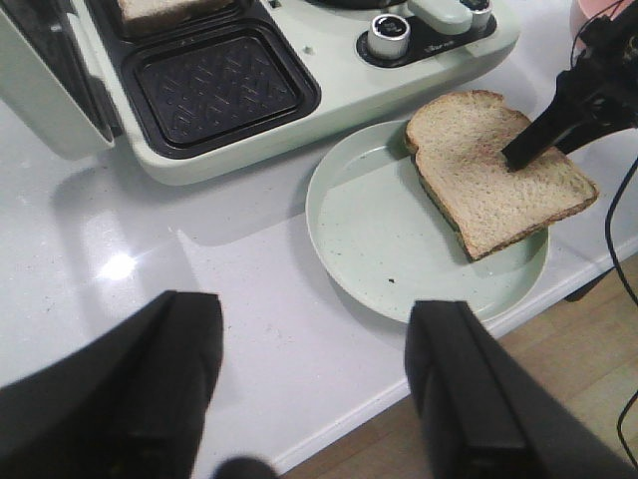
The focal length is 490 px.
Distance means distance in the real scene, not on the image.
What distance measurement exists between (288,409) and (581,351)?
116.2 centimetres

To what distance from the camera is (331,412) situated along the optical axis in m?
0.32

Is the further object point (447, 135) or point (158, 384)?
point (447, 135)

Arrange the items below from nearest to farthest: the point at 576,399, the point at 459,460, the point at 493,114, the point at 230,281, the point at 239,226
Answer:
the point at 459,460 → the point at 230,281 → the point at 239,226 → the point at 493,114 → the point at 576,399

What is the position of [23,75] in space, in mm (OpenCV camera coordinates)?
(-143, -68, 237)

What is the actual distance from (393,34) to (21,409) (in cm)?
38.3

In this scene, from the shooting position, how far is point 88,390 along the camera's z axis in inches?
2.86

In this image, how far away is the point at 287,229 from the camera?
38.8 centimetres

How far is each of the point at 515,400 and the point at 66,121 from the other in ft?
0.88

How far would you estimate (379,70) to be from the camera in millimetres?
402

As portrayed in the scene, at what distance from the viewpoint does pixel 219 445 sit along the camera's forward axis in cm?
30.7

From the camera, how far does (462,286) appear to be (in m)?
0.37

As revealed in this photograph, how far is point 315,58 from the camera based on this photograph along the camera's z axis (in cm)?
40.6

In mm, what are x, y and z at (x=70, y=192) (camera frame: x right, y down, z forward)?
(-201, -20, 397)

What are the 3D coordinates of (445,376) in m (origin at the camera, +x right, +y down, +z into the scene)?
(0.022, 0.028, 0.085)

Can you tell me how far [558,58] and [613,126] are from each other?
19.3cm

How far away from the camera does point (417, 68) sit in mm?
406

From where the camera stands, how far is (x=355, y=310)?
35.6 centimetres

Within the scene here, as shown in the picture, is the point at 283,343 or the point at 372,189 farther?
the point at 372,189

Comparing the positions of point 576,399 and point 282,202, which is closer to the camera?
point 282,202

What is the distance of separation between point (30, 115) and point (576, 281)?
382 mm

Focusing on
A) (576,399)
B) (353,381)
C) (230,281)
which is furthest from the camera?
(576,399)

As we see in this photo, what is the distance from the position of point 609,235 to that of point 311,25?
30.1cm
